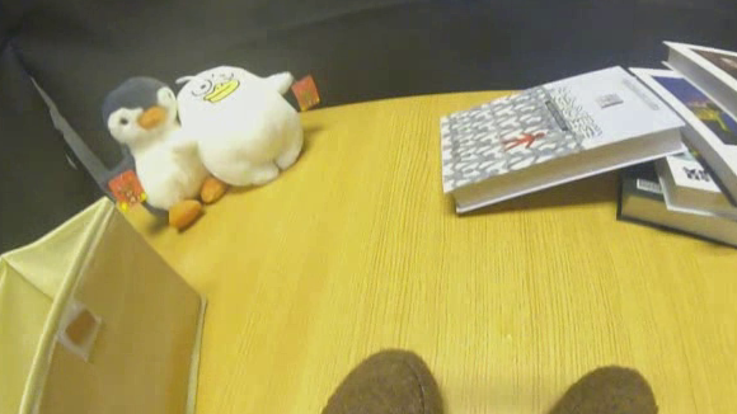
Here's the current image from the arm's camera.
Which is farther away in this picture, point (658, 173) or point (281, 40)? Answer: Point (281, 40).
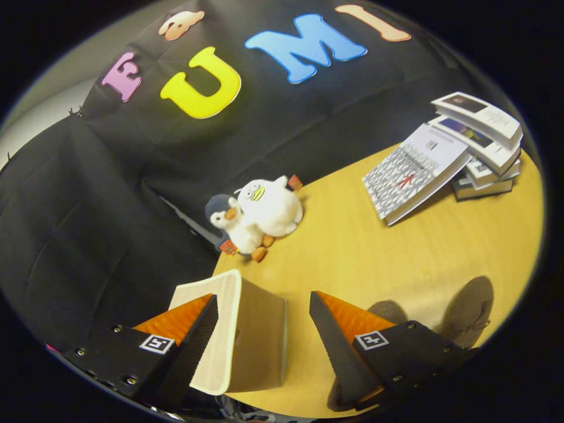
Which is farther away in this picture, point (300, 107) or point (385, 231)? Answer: Point (300, 107).
